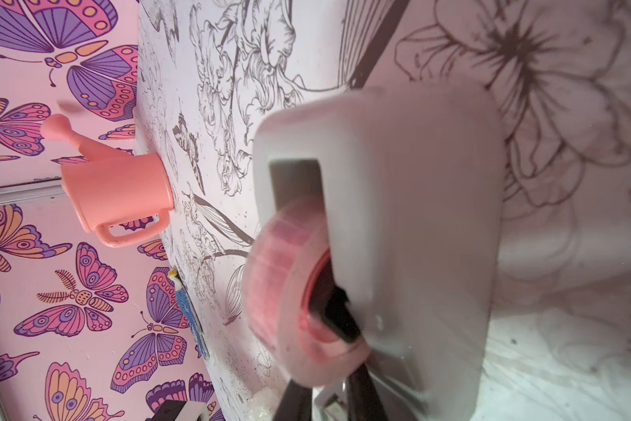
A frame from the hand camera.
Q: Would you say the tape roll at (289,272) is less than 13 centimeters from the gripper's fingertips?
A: Yes.
